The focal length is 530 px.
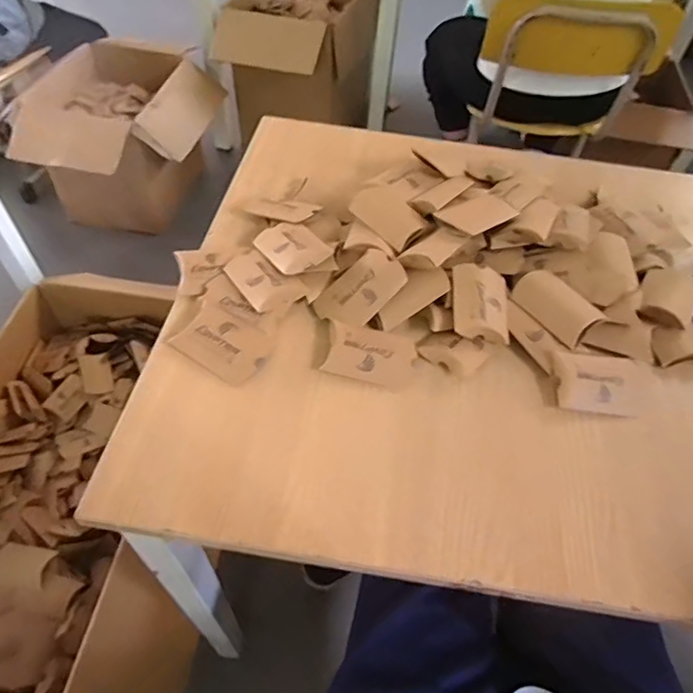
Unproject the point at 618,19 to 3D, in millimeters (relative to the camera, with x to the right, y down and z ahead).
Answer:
(540, -648, 1044)

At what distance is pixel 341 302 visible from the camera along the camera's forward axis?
529 millimetres

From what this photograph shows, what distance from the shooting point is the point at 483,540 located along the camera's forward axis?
412 millimetres

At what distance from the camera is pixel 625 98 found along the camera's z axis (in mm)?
1231

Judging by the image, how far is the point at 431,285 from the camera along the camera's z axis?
0.53m

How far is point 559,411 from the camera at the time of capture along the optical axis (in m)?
0.48

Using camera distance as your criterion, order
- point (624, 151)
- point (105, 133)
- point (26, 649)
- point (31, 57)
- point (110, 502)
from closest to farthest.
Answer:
point (110, 502)
point (26, 649)
point (105, 133)
point (624, 151)
point (31, 57)

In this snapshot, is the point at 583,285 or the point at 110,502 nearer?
the point at 110,502

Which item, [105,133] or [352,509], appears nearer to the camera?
[352,509]

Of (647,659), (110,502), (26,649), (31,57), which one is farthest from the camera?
(31,57)

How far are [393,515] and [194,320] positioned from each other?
0.26 metres

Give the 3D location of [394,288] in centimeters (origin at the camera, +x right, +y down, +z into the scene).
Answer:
(4.7, -5.7, 52.1)

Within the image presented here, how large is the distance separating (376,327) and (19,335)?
85.3cm

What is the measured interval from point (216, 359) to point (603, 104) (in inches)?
48.01

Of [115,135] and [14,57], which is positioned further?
[14,57]

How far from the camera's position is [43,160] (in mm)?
1396

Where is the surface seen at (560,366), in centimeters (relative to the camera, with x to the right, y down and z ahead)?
(20.2, 1.9, 49.6)

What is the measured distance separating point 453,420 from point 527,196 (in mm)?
313

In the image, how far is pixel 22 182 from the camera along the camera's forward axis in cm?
171.1

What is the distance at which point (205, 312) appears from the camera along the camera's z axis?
1.689ft

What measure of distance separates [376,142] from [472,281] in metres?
0.31

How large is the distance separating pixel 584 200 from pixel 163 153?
1160mm

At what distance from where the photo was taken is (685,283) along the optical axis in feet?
1.89
